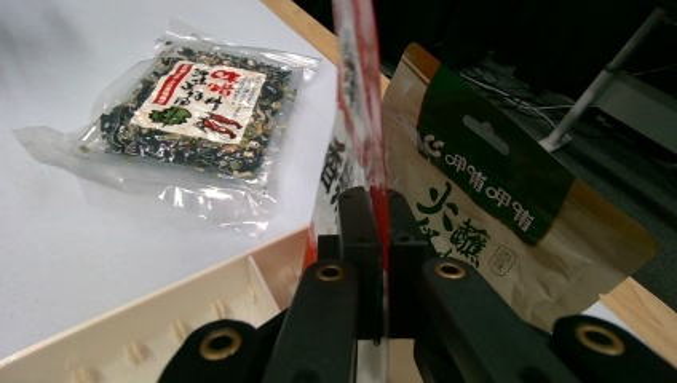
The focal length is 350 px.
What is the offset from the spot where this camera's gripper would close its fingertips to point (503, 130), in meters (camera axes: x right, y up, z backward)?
(0.052, 0.029, -0.016)

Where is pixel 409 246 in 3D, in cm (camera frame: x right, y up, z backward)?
(1.6, -1.2, -7.7)

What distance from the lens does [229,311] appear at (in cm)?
22.8

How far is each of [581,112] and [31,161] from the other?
1.665m

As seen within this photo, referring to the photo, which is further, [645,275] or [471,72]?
[471,72]

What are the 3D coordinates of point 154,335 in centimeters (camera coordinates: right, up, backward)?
(-10.8, -8.5, -20.3)

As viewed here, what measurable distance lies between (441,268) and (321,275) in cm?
2.5

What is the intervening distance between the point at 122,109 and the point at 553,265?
353mm

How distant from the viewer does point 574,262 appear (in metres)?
0.121

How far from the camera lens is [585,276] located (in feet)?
0.393

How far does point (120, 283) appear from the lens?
0.238m

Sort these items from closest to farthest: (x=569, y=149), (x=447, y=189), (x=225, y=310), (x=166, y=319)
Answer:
(x=447, y=189), (x=166, y=319), (x=225, y=310), (x=569, y=149)

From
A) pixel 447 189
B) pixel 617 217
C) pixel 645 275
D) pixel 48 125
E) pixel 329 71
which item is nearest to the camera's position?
pixel 617 217

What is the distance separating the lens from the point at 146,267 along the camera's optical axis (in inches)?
9.75

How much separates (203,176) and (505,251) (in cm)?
23.8

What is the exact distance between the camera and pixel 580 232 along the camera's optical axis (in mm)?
114

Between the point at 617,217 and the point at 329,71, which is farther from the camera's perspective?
the point at 329,71

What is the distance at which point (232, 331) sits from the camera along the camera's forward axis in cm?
5.8

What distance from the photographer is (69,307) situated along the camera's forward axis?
0.732 ft

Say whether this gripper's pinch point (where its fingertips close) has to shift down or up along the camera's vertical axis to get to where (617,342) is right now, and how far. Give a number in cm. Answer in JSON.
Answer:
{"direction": "down", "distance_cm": 1.7}

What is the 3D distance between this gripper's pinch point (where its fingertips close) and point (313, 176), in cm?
21.8

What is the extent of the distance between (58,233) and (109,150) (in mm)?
77

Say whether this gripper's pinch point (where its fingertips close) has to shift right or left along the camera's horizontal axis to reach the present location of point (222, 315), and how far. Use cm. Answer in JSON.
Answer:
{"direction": "left", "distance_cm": 8.4}

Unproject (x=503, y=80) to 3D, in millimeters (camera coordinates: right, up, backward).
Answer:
(902, 605, -1880)

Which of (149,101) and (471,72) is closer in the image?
(149,101)

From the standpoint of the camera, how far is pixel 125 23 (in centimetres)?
44.7

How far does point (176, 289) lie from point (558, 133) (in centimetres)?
166.2
